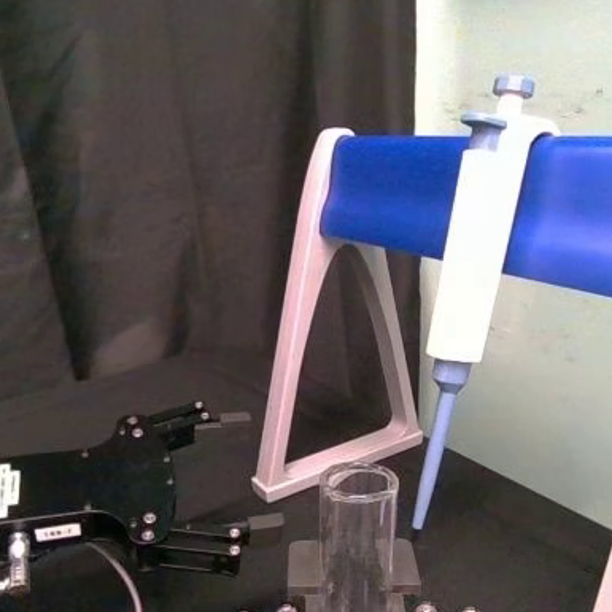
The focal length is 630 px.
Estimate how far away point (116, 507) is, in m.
0.308
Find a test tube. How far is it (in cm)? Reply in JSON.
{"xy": [352, 523], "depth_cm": 14.1}
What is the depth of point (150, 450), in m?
0.341
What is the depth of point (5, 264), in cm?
66.0
